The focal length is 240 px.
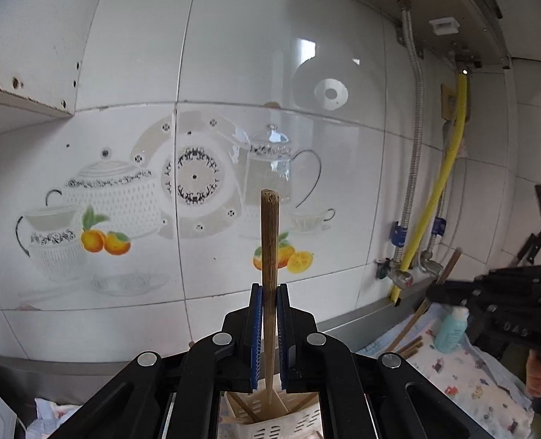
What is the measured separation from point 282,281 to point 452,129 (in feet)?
1.439

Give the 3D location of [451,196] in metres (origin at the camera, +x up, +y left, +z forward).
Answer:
(0.068, -0.492, 0.528)

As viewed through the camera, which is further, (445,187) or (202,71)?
(445,187)

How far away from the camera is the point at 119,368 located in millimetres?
269

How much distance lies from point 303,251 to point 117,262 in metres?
0.262

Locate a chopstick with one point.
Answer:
(269, 250)

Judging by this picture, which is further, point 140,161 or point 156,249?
point 156,249

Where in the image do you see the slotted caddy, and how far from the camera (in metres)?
(267, 432), 0.222 metres

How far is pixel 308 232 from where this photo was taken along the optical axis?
35.7 centimetres

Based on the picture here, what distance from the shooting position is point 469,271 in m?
0.479

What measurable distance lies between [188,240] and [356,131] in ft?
0.953

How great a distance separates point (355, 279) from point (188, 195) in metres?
0.337

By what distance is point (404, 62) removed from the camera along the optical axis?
0.352 metres

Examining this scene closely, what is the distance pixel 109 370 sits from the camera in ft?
0.844

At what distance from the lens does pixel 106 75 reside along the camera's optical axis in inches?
7.41

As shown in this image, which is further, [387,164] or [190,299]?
[387,164]

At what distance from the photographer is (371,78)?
0.330 metres

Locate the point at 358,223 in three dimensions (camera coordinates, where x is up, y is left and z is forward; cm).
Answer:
(-0.6, -15.1, 39.7)

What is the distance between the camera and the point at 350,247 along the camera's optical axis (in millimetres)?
405
